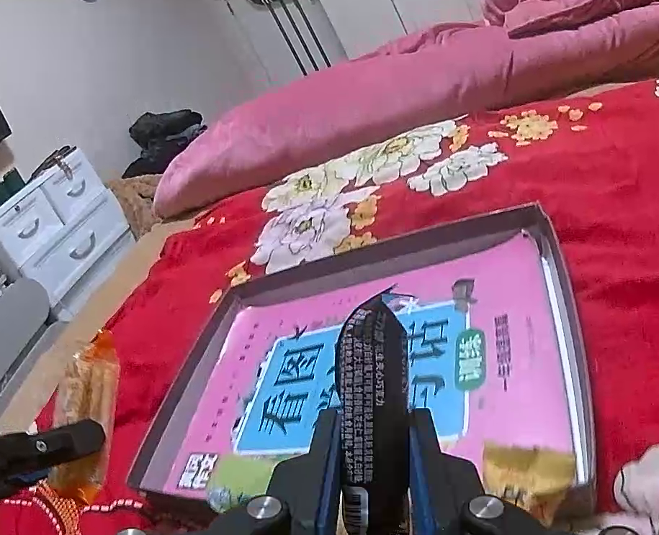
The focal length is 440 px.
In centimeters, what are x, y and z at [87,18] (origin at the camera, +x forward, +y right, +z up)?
(200.7, -144.5, 147.9)

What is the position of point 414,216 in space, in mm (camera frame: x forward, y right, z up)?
(427, 82, 51)

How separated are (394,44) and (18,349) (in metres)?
1.407

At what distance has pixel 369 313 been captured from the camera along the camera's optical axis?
0.114 m

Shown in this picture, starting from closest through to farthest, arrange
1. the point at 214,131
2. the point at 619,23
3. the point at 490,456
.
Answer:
the point at 490,456 < the point at 619,23 < the point at 214,131

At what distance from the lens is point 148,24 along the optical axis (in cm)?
244.3

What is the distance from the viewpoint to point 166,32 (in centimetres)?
258.9

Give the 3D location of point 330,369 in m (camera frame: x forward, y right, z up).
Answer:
(0.317, 0.000, -0.075)

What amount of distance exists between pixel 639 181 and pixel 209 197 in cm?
76.6

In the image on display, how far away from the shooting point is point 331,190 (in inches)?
23.53

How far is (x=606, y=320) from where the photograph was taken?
0.226m

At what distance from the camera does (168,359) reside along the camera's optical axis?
1.436 ft

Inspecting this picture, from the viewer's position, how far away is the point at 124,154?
7.229 ft

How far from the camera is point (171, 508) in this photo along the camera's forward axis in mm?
261

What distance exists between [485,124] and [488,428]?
42.6 cm

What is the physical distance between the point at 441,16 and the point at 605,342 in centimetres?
260.7

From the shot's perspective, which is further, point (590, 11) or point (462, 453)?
point (590, 11)

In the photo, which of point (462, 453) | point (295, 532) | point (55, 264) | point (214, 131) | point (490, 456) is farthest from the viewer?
point (55, 264)

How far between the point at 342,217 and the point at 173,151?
1972 millimetres

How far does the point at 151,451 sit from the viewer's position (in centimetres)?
30.4

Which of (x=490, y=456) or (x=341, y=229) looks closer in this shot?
(x=490, y=456)

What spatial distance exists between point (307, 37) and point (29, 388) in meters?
3.200

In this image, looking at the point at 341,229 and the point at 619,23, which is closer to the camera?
the point at 341,229
